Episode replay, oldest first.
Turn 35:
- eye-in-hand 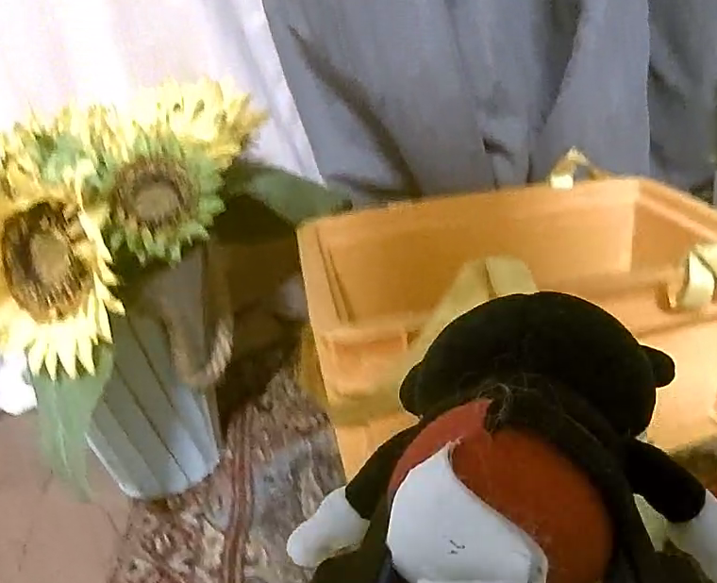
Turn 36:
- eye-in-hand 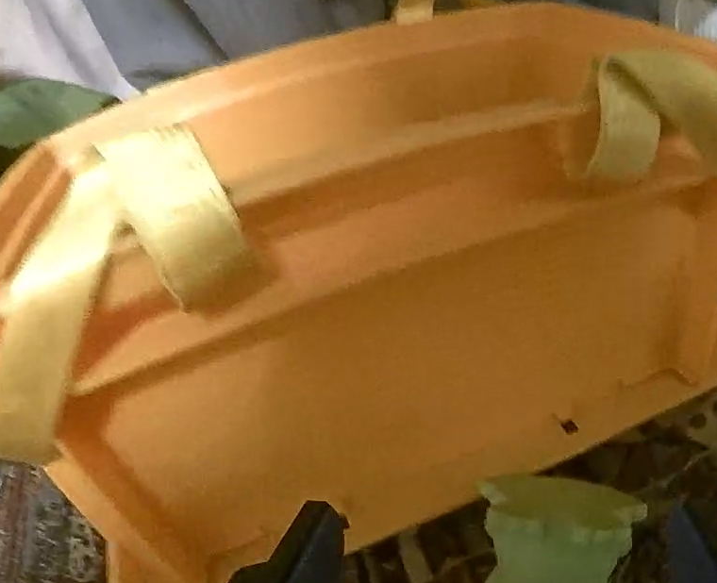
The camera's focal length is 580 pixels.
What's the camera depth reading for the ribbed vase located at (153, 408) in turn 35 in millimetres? 358
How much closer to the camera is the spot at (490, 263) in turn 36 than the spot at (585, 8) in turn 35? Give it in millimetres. 256
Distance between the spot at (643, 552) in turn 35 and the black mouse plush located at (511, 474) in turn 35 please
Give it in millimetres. 26
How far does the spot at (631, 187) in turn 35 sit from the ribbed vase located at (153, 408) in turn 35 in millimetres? 403
